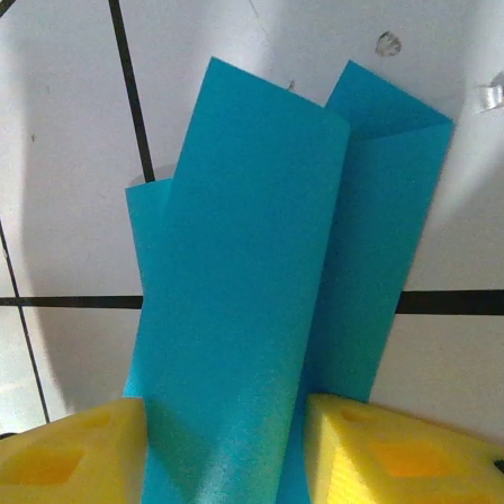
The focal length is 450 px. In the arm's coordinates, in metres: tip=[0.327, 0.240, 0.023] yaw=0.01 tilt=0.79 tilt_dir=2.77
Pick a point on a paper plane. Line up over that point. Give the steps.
Paper plane: at (248, 273)
Where the gripper would land: (223, 419)
Gap right in the image ≈ 0.011 m
Gap up in the image ≈ 0.034 m
Image right, in the arm's axes = (cos(yaw), sin(yaw)) = (cos(0.01), sin(0.01)) = (1.000, 0.010)
Image up, in the arm's axes = (-sin(yaw), cos(yaw)) = (-0.010, 1.000)
Move = gap right × image right + gap up × image up = 0.011 × (1.000, 0.010) + 0.034 × (-0.010, 1.000) = (0.011, 0.034) m
New position = tip + move = (0.327, 0.240) + (0.011, 0.034) = (0.338, 0.274) m
Distance to move = √(0.011² + 0.034²) = 0.036 m
Lined up before the move (within 0.02 m)? 0.036 ≥ 0.02, so no
